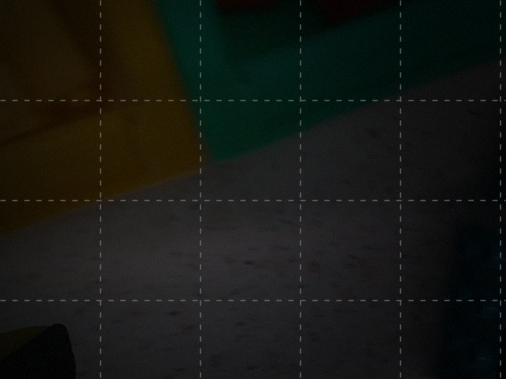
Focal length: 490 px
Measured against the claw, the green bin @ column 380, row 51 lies right.
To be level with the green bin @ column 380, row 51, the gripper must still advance 6.8 centimeters.
